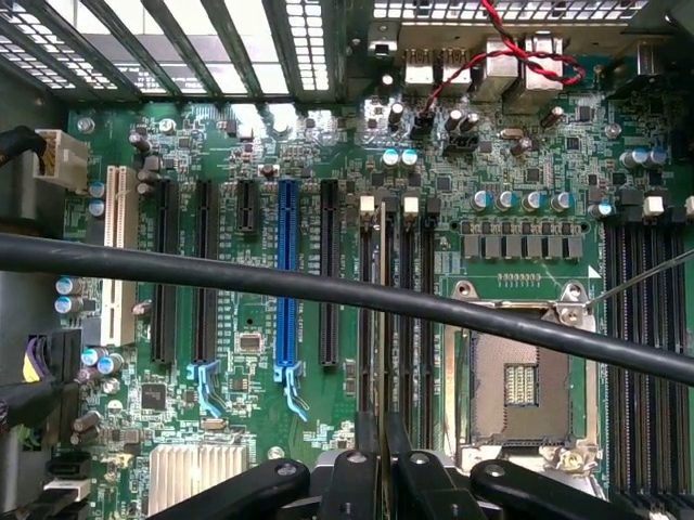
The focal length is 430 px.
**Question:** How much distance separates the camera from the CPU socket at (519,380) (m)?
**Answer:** roughly 0.212 m

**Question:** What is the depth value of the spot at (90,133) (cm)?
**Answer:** roughly 21.9 cm

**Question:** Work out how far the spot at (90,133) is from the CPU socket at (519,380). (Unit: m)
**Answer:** roughly 0.253 m

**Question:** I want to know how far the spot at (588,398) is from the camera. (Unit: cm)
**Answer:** roughly 21.2 cm

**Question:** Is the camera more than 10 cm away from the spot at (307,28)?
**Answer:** yep

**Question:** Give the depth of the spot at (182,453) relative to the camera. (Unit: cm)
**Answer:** roughly 20.3 cm

